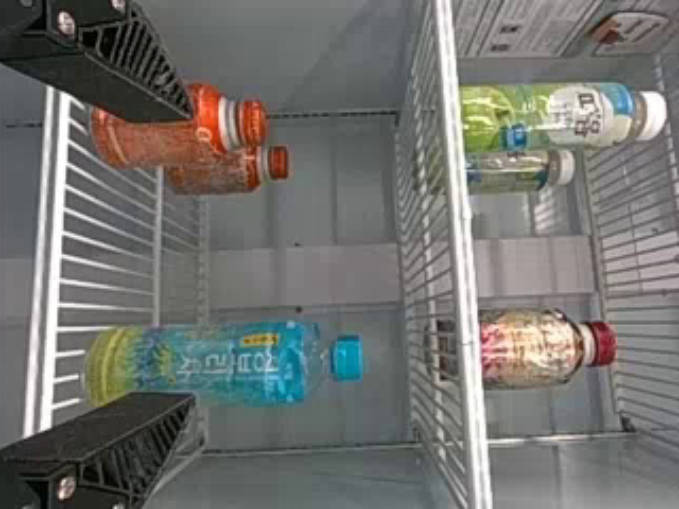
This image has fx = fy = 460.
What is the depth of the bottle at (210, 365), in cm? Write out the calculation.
Actual span ~ 20.9 cm
Opposite edges: (85, 371), (360, 360)
Span in the image = sqrt((360 - 85)**2 + (371 - 360)**2) = 275 px
Distance = focal length * actual span / span in the image = 460 * 20.9 / 275 = 35.0 cm
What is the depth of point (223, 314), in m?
0.647
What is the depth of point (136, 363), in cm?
34.3
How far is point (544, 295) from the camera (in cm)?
66.1
